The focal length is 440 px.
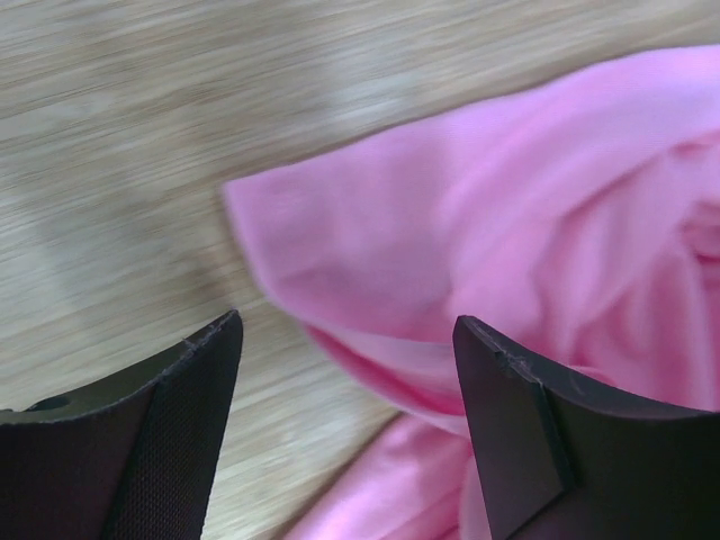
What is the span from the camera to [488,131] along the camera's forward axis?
6.10 inches

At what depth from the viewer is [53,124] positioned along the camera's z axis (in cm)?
12.0

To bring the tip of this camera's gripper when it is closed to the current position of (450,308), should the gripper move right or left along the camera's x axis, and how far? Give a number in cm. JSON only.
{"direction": "right", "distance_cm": 3.8}

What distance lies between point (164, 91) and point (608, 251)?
0.173 meters

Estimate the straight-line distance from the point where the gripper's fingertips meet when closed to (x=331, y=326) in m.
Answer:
0.012

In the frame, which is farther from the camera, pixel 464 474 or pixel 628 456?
pixel 464 474

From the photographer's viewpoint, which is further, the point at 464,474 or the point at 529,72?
the point at 464,474

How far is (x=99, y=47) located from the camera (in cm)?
11.7

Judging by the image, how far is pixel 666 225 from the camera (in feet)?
0.602

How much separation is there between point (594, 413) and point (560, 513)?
0.023 meters

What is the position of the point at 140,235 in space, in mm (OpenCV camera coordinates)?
(-68, -11, 135)

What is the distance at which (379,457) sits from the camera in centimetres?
18.8

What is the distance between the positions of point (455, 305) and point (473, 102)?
75 millimetres

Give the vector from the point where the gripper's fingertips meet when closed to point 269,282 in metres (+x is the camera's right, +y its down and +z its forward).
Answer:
(-0.028, -0.015, 0.001)

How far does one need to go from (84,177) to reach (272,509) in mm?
145

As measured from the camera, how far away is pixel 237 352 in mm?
147

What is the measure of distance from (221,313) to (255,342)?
0.017 metres

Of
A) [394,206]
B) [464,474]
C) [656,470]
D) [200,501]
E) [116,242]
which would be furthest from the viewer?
[464,474]

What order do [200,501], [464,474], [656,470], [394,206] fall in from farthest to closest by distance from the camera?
[464,474], [394,206], [200,501], [656,470]

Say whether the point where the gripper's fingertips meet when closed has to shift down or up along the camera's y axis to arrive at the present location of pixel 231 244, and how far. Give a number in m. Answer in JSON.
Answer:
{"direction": "up", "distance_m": 0.027}

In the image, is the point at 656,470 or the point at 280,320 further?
the point at 280,320

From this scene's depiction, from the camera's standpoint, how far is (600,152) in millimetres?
169

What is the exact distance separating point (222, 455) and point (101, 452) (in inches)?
4.38

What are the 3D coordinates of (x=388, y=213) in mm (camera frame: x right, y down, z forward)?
(10, -21, 154)

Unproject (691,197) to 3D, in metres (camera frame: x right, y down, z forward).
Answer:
(0.139, -0.032, 0.183)

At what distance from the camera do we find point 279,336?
15.9cm

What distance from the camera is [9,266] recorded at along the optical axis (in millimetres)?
127
